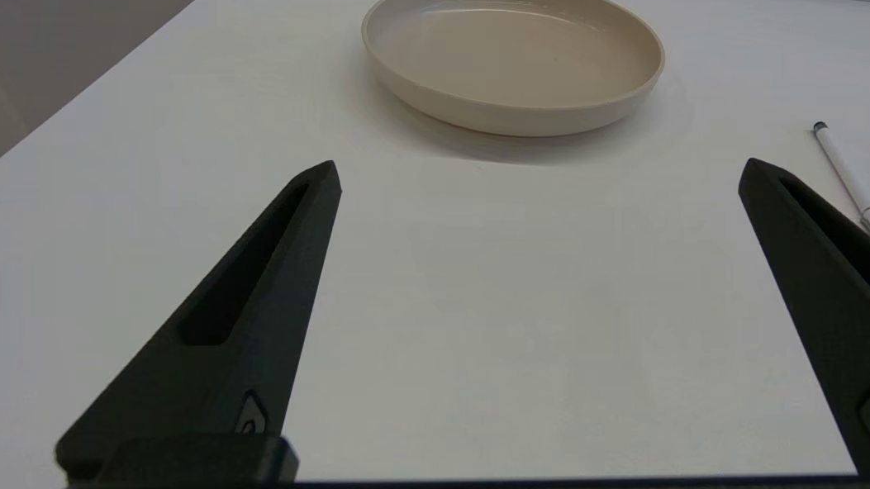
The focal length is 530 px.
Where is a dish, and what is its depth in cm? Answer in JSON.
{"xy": [514, 52], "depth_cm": 41.2}
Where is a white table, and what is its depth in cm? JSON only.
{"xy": [135, 142], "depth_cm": 30.3}
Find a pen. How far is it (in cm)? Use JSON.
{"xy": [847, 178], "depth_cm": 33.1}
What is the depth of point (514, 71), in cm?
39.1
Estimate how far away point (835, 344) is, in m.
0.09
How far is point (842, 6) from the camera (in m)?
0.59
